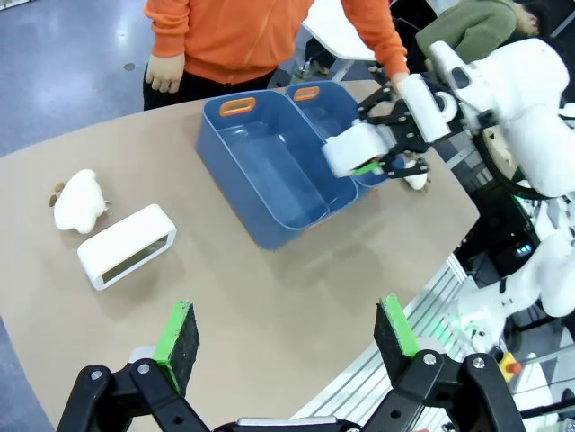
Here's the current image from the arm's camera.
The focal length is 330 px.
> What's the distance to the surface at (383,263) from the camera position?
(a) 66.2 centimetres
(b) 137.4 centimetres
(a)
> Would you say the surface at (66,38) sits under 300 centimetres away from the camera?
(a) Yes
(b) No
(a)
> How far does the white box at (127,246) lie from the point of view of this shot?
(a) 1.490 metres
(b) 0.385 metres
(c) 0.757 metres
(b)
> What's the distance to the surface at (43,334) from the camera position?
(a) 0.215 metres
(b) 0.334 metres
(b)
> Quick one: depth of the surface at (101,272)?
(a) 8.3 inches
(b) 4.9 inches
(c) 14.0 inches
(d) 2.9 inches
(c)
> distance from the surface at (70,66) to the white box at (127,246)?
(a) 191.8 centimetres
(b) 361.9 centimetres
(a)
